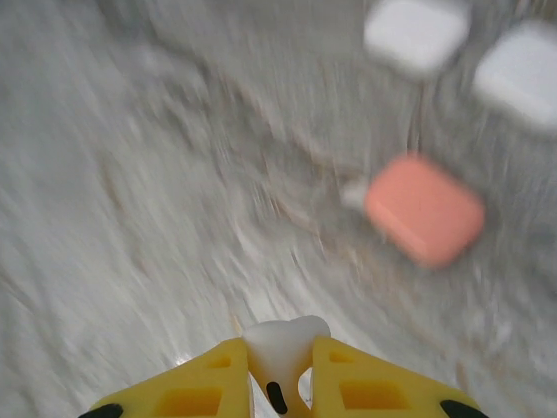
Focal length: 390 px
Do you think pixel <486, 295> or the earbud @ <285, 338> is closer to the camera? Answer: The earbud @ <285, 338>
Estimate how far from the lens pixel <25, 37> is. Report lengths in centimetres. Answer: Approx. 42.4 cm
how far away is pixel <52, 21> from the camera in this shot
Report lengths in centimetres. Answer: Approx. 41.2 cm
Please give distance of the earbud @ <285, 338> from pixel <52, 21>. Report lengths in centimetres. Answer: Approx. 46.2 cm
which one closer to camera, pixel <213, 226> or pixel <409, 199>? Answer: Pixel <409, 199>
